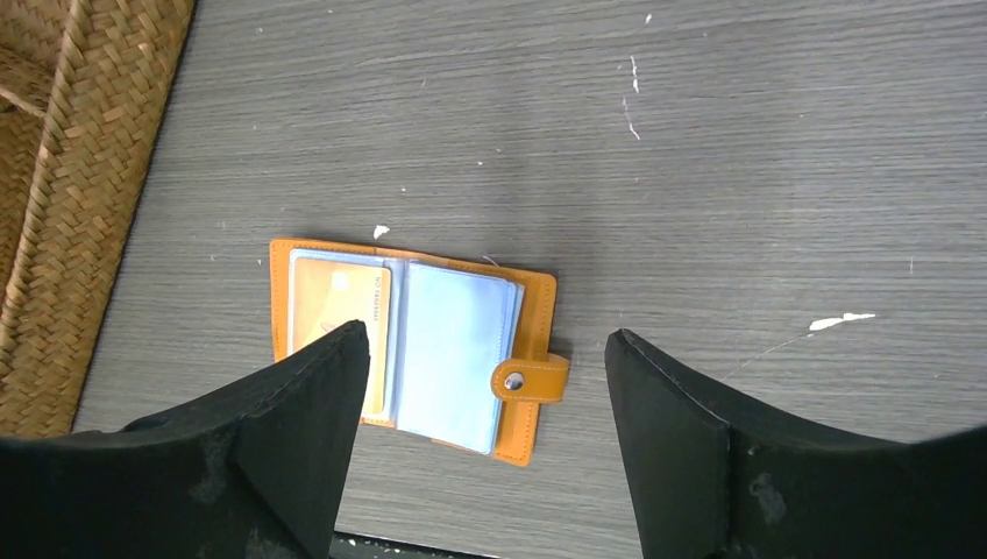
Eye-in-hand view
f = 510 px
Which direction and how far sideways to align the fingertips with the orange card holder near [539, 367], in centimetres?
2.3 cm to the right, approximately.

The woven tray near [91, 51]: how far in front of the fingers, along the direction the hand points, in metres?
0.164 m.

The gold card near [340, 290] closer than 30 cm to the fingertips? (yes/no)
yes

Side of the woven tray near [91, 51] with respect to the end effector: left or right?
Looks like left.

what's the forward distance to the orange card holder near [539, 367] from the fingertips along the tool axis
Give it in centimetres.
Looks like 3.8 cm.

